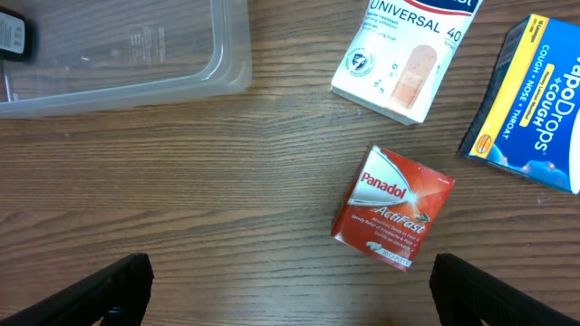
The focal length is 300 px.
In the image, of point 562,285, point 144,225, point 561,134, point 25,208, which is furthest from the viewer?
point 25,208

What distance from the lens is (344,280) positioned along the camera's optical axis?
0.928 feet

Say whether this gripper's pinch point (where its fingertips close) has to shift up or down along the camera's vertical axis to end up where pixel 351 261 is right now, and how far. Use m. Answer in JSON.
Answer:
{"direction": "down", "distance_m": 0.060}

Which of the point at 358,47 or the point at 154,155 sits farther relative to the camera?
the point at 154,155

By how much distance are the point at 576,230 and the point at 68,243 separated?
1.673ft

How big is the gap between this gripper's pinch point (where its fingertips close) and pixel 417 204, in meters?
0.175

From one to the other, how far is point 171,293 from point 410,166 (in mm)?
280

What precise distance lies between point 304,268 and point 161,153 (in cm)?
19.0

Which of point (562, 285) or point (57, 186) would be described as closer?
point (562, 285)

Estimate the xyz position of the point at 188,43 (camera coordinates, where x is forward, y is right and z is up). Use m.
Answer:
(0.296, -0.100, 0.119)

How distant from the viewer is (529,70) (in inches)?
8.38

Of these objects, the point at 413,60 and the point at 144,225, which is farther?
the point at 144,225

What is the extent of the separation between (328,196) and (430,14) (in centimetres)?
17.0

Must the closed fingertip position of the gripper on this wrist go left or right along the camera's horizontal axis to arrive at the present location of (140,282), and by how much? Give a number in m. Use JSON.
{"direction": "left", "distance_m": 0.045}

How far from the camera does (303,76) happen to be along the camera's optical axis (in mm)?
276

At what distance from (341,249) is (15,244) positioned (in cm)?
39.4

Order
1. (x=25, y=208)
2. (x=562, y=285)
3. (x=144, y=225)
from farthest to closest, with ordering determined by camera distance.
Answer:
1. (x=25, y=208)
2. (x=144, y=225)
3. (x=562, y=285)

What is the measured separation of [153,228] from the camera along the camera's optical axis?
31.9 cm

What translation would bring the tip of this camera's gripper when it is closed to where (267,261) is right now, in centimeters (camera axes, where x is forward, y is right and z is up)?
(20.2, -2.0, -6.6)

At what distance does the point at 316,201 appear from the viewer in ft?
0.927

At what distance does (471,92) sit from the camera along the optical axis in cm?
24.9

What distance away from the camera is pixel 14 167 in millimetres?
350

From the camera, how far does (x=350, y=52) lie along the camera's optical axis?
0.229m

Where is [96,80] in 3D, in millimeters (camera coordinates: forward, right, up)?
(320, -209, 90)

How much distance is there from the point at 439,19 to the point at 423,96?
56mm

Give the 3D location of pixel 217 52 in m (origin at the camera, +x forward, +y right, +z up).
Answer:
(0.193, -0.046, 0.072)

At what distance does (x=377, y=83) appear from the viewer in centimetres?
22.6
